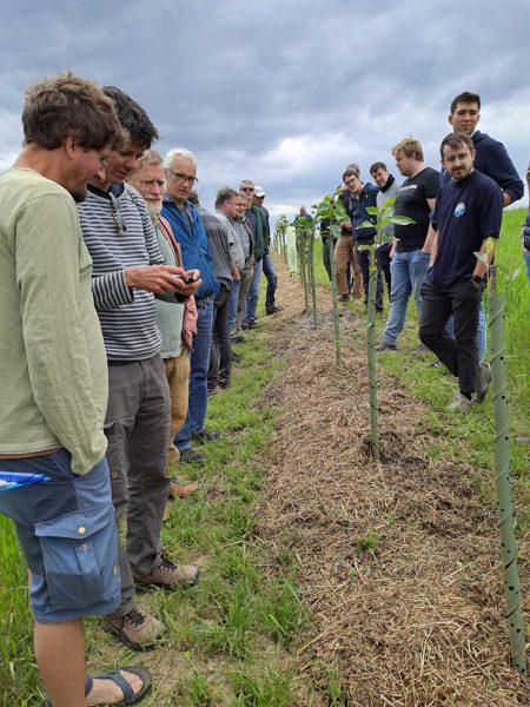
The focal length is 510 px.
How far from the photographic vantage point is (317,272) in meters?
18.5

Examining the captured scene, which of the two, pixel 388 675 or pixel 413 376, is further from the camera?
pixel 413 376

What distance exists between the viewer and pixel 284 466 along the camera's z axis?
3.57m

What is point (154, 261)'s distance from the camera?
2348 millimetres

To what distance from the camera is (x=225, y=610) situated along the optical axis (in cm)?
228

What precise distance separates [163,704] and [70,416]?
125 cm

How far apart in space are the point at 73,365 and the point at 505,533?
5.00 feet

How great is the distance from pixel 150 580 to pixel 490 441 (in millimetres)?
2501

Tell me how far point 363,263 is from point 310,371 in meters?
3.75

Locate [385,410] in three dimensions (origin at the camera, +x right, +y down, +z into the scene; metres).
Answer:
(0.97, 0.46, 4.08)

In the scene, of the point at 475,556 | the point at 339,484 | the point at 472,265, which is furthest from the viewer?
the point at 472,265

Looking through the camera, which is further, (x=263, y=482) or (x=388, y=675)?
(x=263, y=482)

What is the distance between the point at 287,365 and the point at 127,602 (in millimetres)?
4436

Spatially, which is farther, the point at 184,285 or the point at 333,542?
the point at 333,542

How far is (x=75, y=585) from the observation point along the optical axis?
4.58 ft

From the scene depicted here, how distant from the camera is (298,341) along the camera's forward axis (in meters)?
7.53

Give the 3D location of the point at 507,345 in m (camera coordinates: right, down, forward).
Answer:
(2.55, -0.08, 5.32)

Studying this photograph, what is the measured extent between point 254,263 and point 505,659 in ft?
24.5

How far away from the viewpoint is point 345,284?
995 cm

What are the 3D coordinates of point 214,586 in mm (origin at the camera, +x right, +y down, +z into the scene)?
(-237, 1099, 2391)

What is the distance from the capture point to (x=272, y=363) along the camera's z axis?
6871 mm

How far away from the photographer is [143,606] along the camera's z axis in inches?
94.7

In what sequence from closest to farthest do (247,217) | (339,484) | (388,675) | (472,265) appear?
(388,675) < (339,484) < (472,265) < (247,217)
